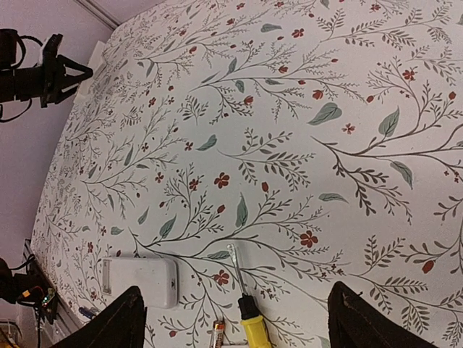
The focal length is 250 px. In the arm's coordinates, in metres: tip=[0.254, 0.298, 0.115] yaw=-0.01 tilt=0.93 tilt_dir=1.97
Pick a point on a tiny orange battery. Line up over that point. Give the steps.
Tiny orange battery: at (218, 328)
Spot straight below the gripper: (300, 280)
Gap right in the picture ≈ -0.076 m
Gap up in the picture ≈ -0.044 m
Picture right, in the arm's axes = (cos(yaw), sin(yaw)) = (cos(-0.01), sin(-0.01)) = (1.000, -0.010)
Picture up, in the arm's axes = (-sin(yaw), cos(yaw)) = (0.010, 1.000)
Move = gap right · picture right + gap up · picture up = -0.076 · (1.000, -0.010) + (-0.044) · (0.010, 1.000) = (-0.076, -0.043) m
Target = tip + move = (0.254, 0.298) + (-0.076, -0.043) = (0.178, 0.255) m
Length of the move = √((-0.076)² + (-0.043)²) = 0.087 m
Lined up already (within 0.02 m)? 0.087 ≥ 0.02, so no
